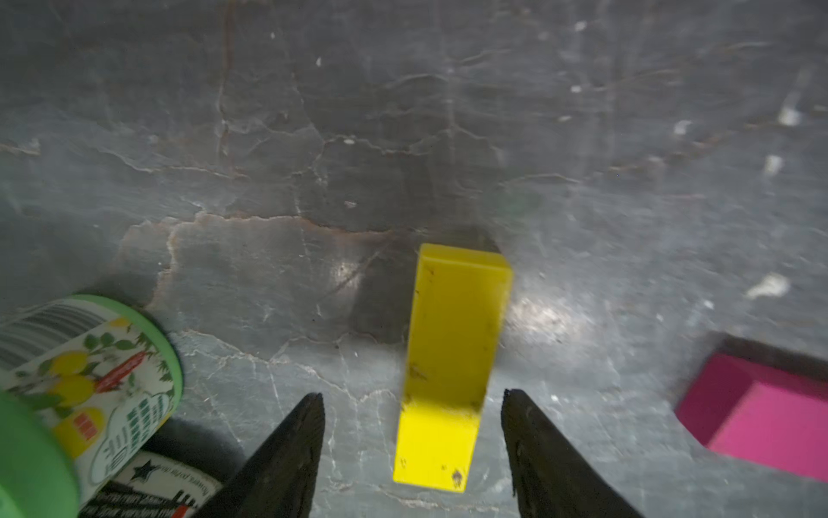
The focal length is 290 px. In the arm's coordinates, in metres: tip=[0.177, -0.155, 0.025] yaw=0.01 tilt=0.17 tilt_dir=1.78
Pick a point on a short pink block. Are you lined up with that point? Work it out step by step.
Short pink block: at (754, 411)
Where the gripper would land: (413, 403)
Offset right in the picture ≈ 0.113 m
Offset up in the picture ≈ -0.001 m
Picture right, in the arm's axes = (cos(yaw), sin(yaw)) = (cos(0.01), sin(0.01)) = (1.000, 0.010)
Picture up, in the arm's axes = (-sin(yaw), cos(yaw)) = (-0.010, 1.000)
Move = offset right × picture right + offset up × picture up = 0.113 × (1.000, 0.010) + (-0.001) × (-0.010, 1.000) = (0.113, 0.000) m
Goal = tip + move = (0.177, -0.155) + (0.113, 0.000) = (0.290, -0.155) m
Distance to move = √(0.113² + 0.000²) = 0.113 m
Lined up (within 0.02 m)? 0.113 ≥ 0.02, so no
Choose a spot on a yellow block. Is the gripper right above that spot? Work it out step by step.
Yellow block: at (464, 279)
Where the gripper would land: (413, 403)
Offset right in the picture ≈ 0.015 m
Offset up in the picture ≈ 0.043 m
Picture right, in the arm's axes = (cos(yaw), sin(yaw)) = (cos(0.01), sin(0.01)) = (1.000, 0.010)
Picture up, in the arm's axes = (-sin(yaw), cos(yaw)) = (-0.010, 1.000)
Move = offset right × picture right + offset up × picture up = 0.015 × (1.000, 0.010) + 0.043 × (-0.010, 1.000) = (0.015, 0.043) m
Goal = tip + move = (0.177, -0.155) + (0.015, 0.043) = (0.192, -0.112) m
Distance to move = √(0.015² + 0.043²) = 0.046 m
Lined up (within 0.02 m)? 0.046 ≥ 0.02, so no
